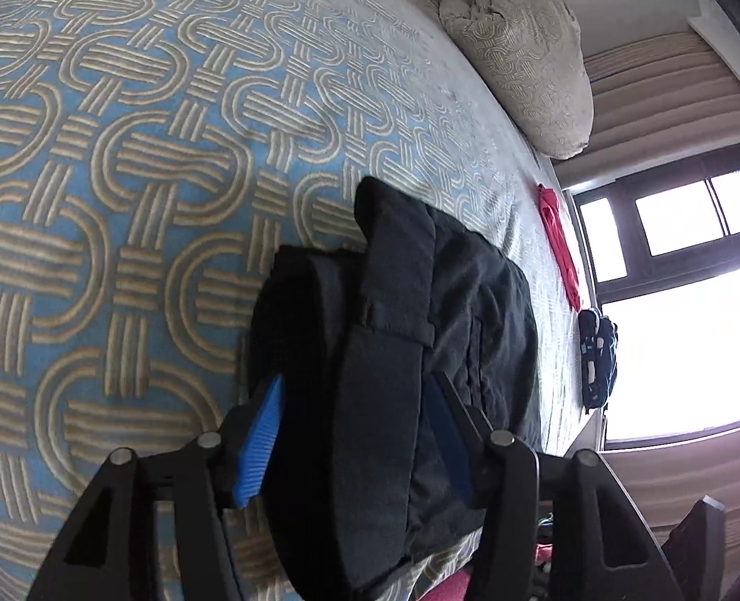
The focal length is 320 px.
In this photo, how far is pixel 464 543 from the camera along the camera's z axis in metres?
0.205

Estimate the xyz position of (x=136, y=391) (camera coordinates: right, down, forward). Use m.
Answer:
(-0.084, 0.033, 0.087)

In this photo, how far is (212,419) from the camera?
105 millimetres

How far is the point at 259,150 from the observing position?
14.3 cm

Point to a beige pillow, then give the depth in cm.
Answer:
(521, 64), 54.3 cm

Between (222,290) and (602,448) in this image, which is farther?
(602,448)

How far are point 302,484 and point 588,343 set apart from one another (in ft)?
2.531

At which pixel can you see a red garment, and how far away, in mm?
(560, 242), 580 mm

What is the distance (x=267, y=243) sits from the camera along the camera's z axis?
0.139 meters

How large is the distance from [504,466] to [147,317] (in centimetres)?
12.6

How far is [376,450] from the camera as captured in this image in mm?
116

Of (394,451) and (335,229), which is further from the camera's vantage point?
(335,229)

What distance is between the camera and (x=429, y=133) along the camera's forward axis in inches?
11.27

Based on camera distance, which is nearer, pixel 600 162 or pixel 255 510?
pixel 255 510

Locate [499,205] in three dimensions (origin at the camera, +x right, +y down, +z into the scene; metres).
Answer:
(0.173, -0.126, 0.378)

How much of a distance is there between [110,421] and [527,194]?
2.089 feet

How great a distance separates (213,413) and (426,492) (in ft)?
0.385

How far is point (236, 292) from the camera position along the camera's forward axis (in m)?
0.124

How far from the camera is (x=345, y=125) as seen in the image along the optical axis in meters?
0.197
